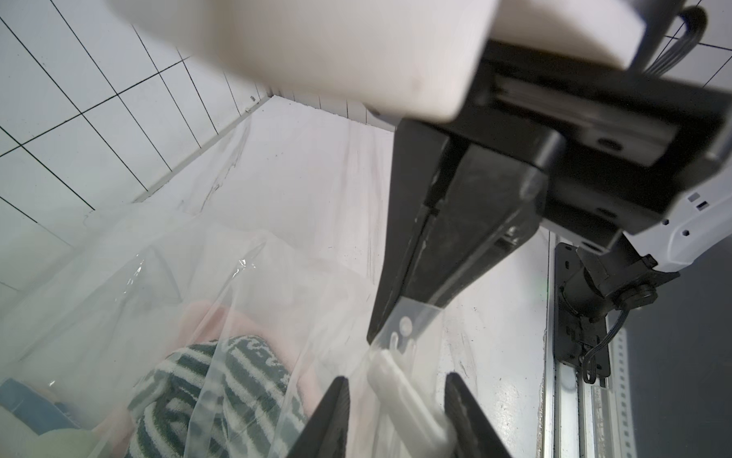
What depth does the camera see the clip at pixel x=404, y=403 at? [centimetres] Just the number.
8.2
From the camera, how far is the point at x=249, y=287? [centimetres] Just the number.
41.1
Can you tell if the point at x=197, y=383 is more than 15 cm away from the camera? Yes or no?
yes
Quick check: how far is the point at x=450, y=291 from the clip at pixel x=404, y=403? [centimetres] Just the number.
3.5
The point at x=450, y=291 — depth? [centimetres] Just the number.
9.1
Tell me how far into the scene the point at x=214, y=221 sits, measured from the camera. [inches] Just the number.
18.8
